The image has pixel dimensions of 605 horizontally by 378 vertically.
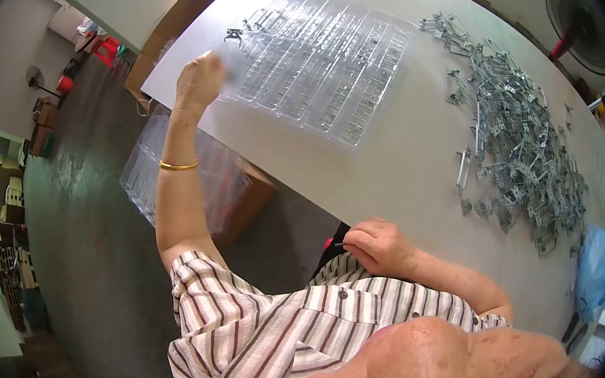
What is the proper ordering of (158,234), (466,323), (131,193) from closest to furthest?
(466,323) → (158,234) → (131,193)

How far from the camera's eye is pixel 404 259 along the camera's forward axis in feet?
1.12

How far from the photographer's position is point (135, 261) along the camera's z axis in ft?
4.32

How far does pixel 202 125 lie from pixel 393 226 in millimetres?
484

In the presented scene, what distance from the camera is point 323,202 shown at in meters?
0.45

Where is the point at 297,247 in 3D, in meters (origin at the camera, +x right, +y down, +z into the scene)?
(-0.027, 0.303, 1.172)

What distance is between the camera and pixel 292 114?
16.10 inches

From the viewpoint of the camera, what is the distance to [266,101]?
42.2cm

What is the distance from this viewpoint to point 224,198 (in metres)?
0.64

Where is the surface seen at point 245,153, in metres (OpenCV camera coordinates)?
(-0.125, -0.079, 0.491)

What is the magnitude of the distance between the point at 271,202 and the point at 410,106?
3.032 ft

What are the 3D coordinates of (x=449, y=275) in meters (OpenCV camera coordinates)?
(0.258, 0.150, 0.320)

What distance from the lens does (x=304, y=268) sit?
3.778ft

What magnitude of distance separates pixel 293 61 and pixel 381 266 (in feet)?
1.39

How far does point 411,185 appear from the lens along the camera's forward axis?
409 millimetres

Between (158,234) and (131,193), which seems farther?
(131,193)

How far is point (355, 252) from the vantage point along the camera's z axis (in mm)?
366

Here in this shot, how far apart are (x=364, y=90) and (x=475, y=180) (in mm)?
299

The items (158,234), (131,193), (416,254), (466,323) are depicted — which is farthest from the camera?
(131,193)

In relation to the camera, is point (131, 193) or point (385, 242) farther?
point (131, 193)

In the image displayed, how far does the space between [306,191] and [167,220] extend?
0.872 feet

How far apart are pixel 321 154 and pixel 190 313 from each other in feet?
1.17

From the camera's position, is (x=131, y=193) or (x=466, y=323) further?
(x=131, y=193)
